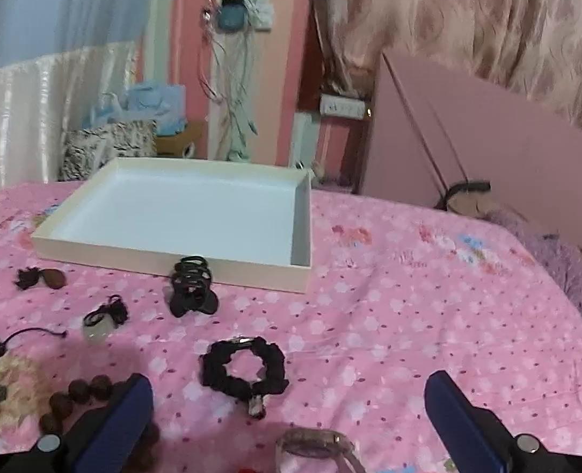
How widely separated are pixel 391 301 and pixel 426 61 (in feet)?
3.039

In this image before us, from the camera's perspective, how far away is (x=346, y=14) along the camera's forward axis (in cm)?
84.2

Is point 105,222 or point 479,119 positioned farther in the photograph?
point 479,119

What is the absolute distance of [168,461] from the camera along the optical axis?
0.170 m

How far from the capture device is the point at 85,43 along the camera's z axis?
1.925 ft

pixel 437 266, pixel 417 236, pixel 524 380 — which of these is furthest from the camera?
pixel 417 236

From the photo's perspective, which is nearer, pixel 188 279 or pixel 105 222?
pixel 188 279

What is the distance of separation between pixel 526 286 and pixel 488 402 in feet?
0.791

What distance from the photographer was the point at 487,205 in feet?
3.295

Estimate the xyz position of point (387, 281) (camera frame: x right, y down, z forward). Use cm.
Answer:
(10.7, 4.9, 35.4)

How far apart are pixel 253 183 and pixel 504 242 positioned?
0.443 m

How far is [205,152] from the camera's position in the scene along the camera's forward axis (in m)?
1.136

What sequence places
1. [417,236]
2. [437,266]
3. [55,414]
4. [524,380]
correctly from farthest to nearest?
[417,236] > [437,266] > [524,380] > [55,414]

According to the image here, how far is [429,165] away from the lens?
40.09 inches

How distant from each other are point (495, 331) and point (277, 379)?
251 mm

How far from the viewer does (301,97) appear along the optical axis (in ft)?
3.419

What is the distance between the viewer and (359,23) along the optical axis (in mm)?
893

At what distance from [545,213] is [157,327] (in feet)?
4.825

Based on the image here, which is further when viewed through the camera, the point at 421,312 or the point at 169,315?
the point at 421,312

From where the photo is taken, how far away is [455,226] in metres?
0.504

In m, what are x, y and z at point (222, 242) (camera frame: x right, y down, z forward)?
(-0.082, 0.006, 0.387)

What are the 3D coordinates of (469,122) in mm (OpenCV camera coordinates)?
(604, -405, 970)

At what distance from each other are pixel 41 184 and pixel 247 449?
583 millimetres
